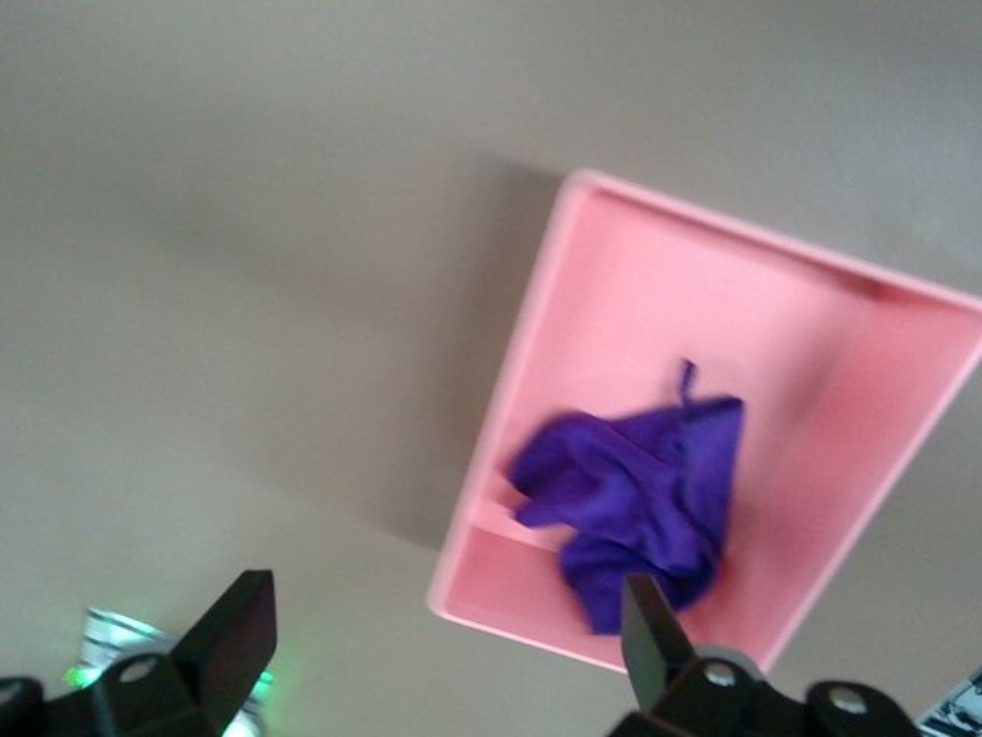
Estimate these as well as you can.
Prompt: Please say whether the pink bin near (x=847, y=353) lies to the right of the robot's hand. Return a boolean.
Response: True

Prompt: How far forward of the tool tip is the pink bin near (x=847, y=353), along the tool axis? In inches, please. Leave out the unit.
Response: 10.6

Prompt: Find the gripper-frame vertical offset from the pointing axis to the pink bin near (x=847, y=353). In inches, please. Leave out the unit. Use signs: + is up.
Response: 1.6

